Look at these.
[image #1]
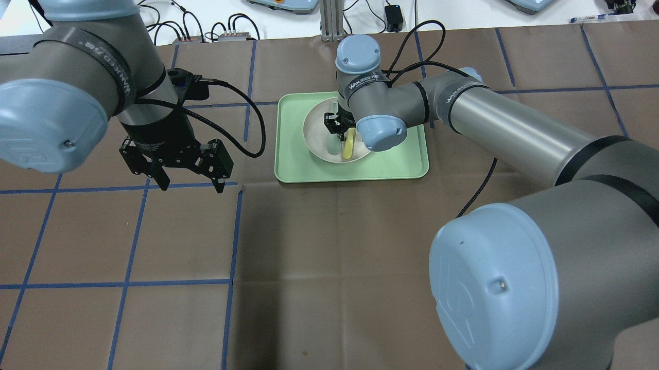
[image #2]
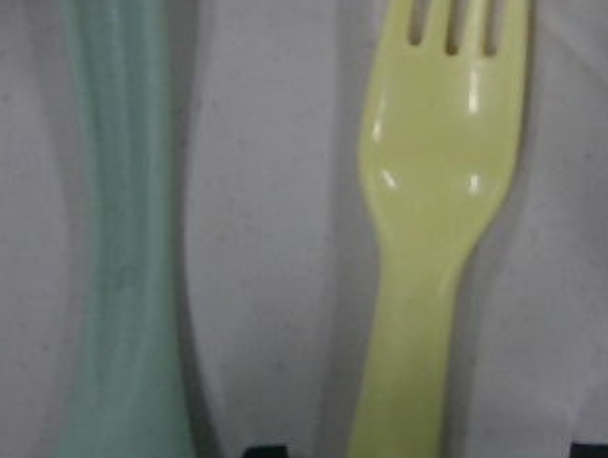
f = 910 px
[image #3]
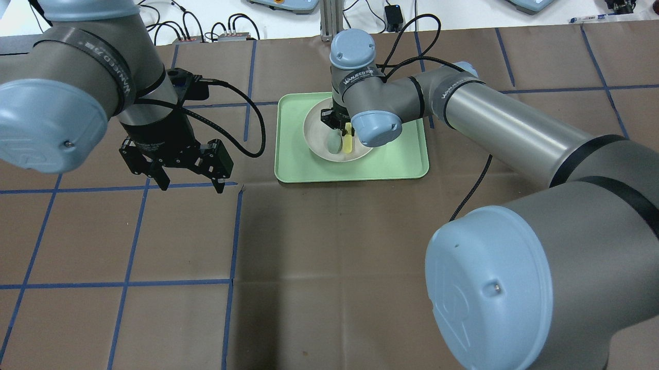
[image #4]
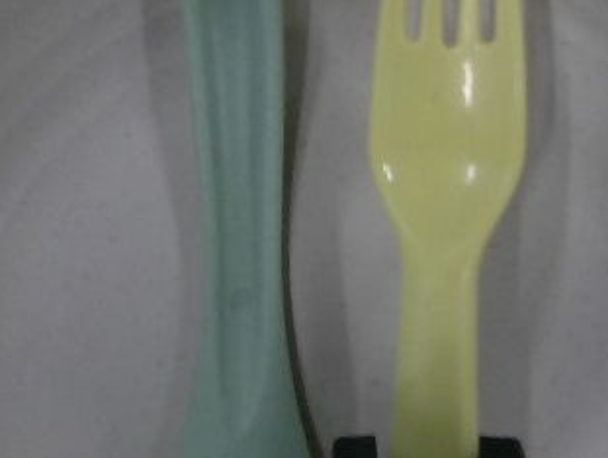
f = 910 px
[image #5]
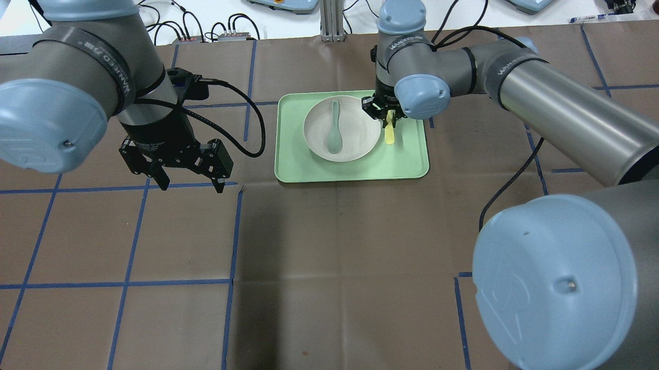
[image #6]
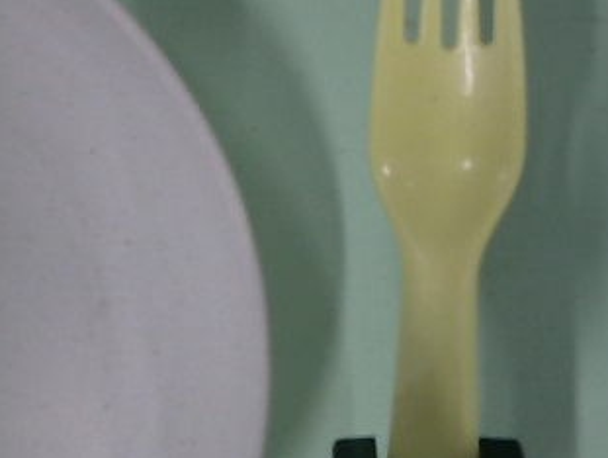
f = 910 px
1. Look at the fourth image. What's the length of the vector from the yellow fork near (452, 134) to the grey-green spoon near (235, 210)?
About 1.7 inches.
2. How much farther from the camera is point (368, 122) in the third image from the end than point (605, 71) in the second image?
1.2 inches.
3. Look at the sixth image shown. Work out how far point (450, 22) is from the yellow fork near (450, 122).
About 0.8 inches.
